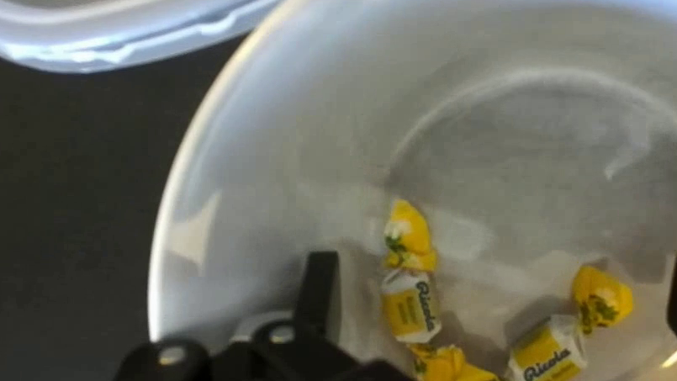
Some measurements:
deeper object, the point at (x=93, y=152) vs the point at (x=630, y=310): point at (x=93, y=152)
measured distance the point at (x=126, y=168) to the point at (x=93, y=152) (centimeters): 1
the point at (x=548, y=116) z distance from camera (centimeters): 17
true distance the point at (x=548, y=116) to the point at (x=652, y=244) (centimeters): 5
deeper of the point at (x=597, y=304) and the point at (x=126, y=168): point at (x=126, y=168)
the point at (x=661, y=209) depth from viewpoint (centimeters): 17
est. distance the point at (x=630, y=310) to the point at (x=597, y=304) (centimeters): 1
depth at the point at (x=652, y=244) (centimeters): 17
